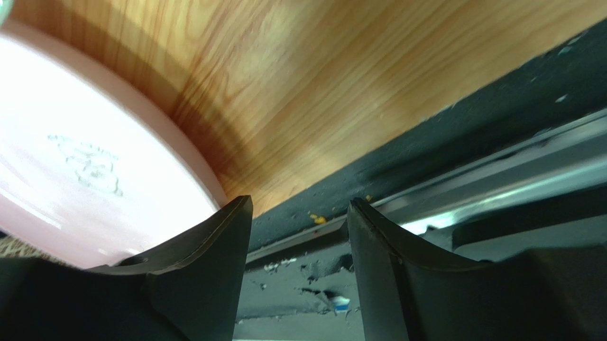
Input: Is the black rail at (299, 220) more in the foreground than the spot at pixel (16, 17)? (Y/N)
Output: N
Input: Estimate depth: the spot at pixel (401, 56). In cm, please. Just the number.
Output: 8.7
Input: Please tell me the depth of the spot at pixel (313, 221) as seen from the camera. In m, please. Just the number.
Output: 0.192
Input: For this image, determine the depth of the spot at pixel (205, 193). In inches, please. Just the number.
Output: 5.5
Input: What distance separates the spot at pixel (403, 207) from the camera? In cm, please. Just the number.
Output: 14.1
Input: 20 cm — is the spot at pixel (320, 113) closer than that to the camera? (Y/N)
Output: Y
